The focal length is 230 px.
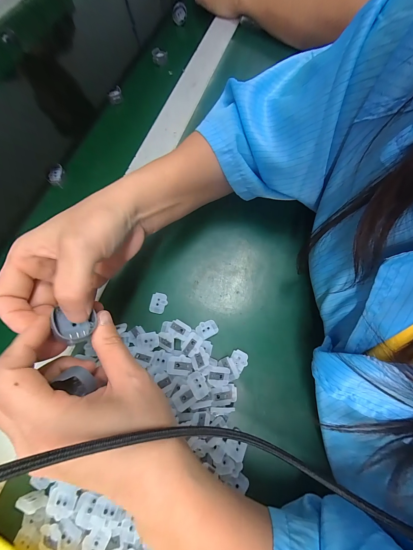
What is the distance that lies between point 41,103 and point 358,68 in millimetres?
1220

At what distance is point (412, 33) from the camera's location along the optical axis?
0.433ft

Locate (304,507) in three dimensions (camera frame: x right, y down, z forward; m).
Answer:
(0.072, 0.170, 0.165)

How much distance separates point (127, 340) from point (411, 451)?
22.6cm

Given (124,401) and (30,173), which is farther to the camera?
(30,173)

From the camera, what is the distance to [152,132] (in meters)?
0.333

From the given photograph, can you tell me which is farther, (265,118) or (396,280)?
(265,118)

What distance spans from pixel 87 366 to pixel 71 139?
4.167 feet

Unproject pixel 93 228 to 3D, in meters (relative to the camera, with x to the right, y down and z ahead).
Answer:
(-0.071, -0.029, 0.143)

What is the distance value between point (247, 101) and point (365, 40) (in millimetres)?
94

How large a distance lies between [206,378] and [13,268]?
0.560 feet

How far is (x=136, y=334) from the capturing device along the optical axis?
0.761 feet

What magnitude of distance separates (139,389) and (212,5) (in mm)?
687

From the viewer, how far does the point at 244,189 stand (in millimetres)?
244

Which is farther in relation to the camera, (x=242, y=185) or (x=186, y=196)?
(x=242, y=185)

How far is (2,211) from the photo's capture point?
1.061 m

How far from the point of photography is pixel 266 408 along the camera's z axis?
8.51 inches

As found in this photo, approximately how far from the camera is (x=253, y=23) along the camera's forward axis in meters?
0.432

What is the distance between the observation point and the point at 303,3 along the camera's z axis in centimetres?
36.3

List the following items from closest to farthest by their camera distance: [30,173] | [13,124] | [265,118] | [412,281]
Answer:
1. [412,281]
2. [265,118]
3. [13,124]
4. [30,173]

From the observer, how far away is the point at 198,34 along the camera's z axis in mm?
535

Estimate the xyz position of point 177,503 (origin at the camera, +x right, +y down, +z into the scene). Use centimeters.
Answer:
(-1.6, 12.4, 12.3)

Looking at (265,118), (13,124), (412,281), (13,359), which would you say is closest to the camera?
(13,359)
